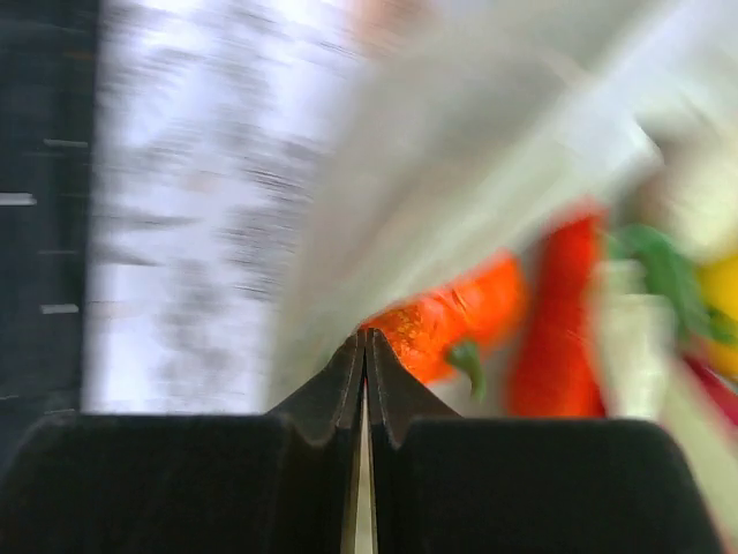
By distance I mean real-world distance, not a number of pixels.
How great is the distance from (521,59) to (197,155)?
156mm

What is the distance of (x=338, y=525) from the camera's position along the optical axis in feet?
0.204

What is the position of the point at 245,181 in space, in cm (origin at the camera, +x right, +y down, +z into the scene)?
(-5.8, -4.7, 21.1)

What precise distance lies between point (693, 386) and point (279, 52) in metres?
0.261

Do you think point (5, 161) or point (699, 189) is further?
point (699, 189)

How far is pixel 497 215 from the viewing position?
0.207m

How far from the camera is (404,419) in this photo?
78 millimetres

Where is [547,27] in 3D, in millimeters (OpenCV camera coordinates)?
(83, -120, 210)

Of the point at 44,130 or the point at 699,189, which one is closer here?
the point at 44,130

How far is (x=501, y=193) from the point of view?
8.11 inches

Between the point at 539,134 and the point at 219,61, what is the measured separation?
0.148 metres

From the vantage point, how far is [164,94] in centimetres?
19.9

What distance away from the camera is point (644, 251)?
0.233 m

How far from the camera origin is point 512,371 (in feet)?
0.774

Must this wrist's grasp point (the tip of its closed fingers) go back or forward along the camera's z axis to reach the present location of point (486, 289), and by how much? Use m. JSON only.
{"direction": "forward", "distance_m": 0.062}

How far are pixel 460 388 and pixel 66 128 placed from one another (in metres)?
0.222

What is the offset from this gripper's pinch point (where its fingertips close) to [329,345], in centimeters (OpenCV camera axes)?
(-1.8, 1.2, 7.1)

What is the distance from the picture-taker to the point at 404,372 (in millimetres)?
104

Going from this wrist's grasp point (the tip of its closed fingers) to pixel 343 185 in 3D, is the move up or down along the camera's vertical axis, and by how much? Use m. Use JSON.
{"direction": "up", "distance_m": 0.066}

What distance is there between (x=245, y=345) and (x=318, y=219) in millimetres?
72

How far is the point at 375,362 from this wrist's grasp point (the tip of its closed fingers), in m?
0.039

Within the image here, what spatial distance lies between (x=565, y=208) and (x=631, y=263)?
0.052 m

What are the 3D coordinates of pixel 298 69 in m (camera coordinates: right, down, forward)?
(-0.033, -0.097, 0.205)

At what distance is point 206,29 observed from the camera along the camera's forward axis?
19.7 cm
